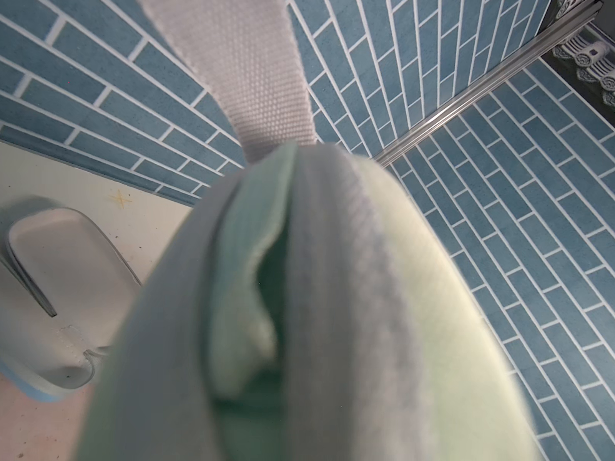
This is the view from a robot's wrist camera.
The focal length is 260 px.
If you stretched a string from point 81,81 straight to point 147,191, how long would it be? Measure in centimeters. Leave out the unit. 19.8
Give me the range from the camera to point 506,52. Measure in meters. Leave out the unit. 0.630
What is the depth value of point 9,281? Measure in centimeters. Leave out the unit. 27.2
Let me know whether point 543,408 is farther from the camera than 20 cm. Yes
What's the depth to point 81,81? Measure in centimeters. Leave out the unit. 34.0
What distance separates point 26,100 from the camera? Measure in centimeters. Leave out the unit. 33.2
